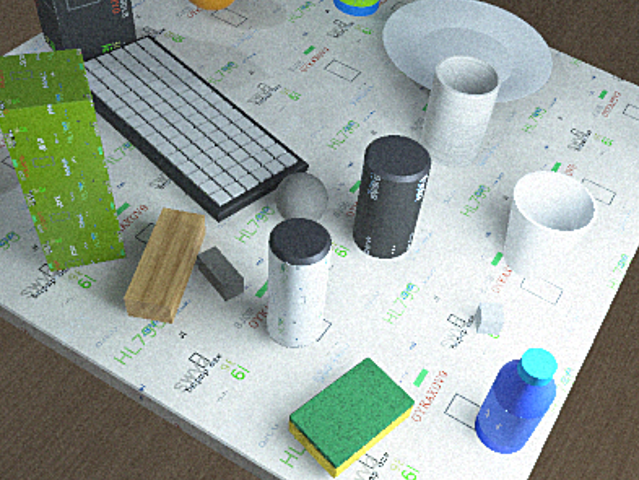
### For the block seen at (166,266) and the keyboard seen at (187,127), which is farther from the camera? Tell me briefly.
The keyboard, by depth.

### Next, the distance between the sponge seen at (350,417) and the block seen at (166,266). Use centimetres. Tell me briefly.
Around 23.6 centimeters, point to point.

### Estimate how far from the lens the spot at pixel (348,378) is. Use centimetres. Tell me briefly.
66.9 centimeters from the camera.

